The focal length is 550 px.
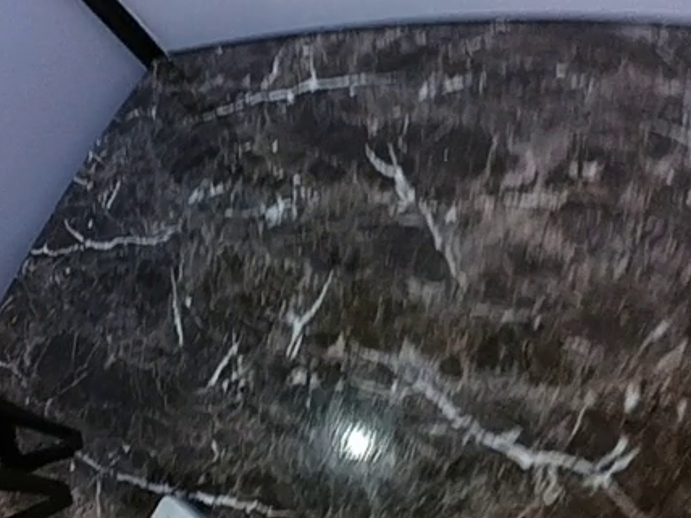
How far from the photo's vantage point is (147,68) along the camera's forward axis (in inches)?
32.62

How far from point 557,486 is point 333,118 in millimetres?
377

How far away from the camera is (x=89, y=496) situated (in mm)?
408

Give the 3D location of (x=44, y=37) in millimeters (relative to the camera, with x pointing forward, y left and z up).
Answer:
(679, 432, 328)

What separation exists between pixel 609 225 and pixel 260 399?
0.273m

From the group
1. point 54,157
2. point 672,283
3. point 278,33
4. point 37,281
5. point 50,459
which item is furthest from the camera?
point 54,157

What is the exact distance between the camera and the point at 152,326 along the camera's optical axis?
479 millimetres

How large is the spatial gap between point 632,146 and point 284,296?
0.944 ft

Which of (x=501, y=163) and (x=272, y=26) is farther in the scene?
(x=272, y=26)

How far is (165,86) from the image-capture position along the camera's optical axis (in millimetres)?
715

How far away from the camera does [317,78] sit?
56.4 cm

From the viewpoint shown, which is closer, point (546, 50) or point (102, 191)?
point (546, 50)

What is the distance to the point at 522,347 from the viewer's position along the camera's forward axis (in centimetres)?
32.7

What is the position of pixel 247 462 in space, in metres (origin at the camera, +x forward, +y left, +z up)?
(0.366, 0.067, -0.143)

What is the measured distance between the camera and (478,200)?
397mm

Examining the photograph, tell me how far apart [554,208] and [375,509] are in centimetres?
23.1

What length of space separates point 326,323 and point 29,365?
37.1 cm

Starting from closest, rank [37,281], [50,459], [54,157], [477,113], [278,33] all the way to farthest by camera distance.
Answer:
[50,459]
[477,113]
[37,281]
[278,33]
[54,157]

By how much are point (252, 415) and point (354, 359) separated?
86 millimetres

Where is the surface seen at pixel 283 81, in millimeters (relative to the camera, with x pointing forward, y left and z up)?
(588, 67, 196)

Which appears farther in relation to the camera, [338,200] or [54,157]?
[54,157]

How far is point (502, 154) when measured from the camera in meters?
0.409

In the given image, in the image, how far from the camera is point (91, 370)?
48.6 centimetres
